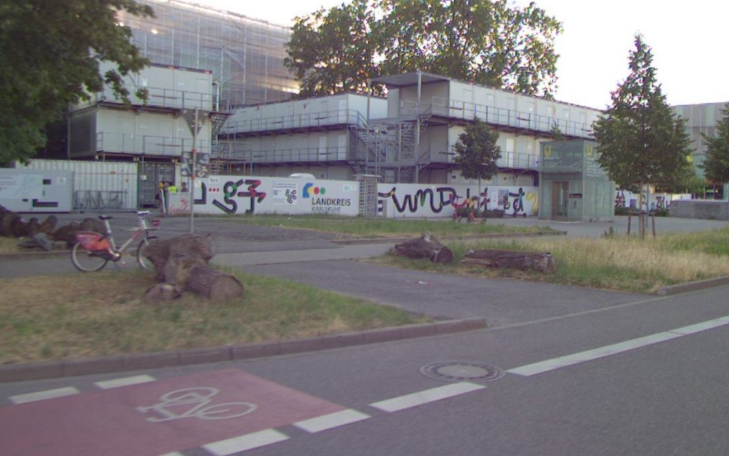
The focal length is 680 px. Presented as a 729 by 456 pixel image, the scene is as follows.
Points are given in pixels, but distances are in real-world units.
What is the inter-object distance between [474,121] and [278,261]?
33.7 metres

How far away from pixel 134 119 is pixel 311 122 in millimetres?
19591

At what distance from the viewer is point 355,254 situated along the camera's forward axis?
15.9 meters

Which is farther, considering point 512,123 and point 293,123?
point 293,123

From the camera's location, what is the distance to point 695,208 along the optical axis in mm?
47659

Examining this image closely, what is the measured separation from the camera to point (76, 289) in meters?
9.66

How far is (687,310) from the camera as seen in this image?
961cm

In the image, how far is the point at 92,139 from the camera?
130 feet

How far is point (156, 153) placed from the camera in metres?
40.6

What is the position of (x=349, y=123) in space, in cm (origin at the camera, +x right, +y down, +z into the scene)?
(-123, -812, 5409)

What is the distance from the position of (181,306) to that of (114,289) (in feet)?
5.95

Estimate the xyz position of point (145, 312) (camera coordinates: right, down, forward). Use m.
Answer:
(-2.62, 0.97, 8.13)

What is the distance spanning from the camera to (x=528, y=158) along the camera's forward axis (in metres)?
50.2

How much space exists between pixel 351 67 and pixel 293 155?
11.4 m

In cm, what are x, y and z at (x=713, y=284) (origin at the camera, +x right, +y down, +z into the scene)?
(648, 99, 1265)

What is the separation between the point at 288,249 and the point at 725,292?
9453 millimetres

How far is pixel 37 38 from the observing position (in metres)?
9.54

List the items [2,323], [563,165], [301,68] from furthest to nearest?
[301,68] → [563,165] → [2,323]

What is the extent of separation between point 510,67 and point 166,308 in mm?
56243

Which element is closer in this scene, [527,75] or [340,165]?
[340,165]

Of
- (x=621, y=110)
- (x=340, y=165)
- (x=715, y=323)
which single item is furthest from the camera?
(x=340, y=165)

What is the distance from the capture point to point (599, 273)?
504 inches

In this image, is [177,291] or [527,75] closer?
[177,291]
